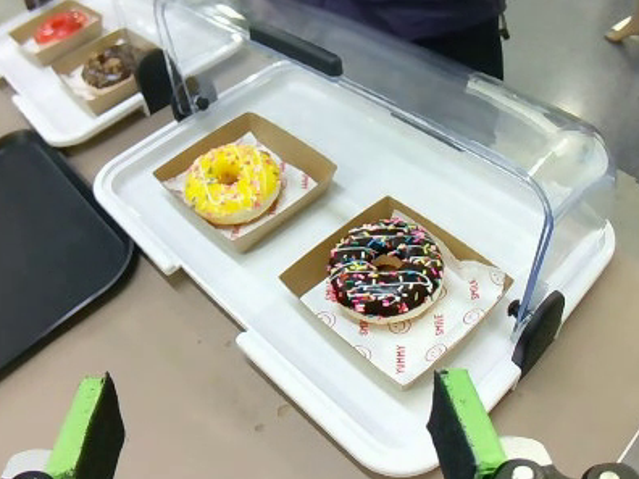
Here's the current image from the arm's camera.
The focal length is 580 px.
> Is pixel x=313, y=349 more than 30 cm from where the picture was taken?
Yes.
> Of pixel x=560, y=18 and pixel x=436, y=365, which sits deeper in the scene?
Pixel x=560, y=18.
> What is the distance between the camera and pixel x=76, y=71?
77.5 cm.
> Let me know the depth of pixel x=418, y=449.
37.9 cm.
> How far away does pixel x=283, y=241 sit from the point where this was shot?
53.9 cm.
